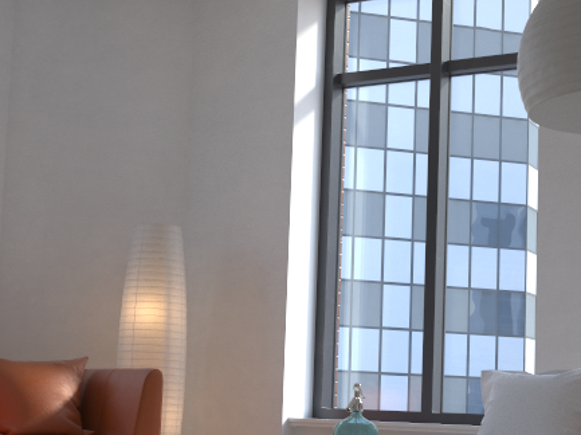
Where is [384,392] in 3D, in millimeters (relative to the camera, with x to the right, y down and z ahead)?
(500, 935, 6330)

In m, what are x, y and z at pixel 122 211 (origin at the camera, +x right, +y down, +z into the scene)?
(-0.91, -0.03, 6.44)

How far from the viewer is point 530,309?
19.8 feet

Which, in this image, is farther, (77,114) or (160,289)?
(77,114)

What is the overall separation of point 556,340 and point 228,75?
231 centimetres

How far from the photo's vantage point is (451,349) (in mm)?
6199

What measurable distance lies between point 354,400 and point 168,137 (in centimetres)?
358

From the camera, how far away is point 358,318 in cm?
647

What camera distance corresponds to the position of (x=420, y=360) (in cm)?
627

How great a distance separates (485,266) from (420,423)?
931mm

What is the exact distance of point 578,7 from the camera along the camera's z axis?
10.2 feet

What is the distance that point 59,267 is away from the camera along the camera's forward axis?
20.6 feet

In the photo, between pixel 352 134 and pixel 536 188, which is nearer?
pixel 536 188

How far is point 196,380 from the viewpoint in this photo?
6.34 m

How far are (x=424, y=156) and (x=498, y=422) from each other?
7.75 feet

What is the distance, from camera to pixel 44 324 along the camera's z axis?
622 centimetres

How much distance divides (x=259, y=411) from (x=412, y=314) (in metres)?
0.96

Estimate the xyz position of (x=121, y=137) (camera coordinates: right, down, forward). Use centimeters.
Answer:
(-92, -43, 650)

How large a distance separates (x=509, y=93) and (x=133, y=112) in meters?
2.01

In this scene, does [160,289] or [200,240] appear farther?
[200,240]

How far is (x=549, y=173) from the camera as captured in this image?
5640 millimetres
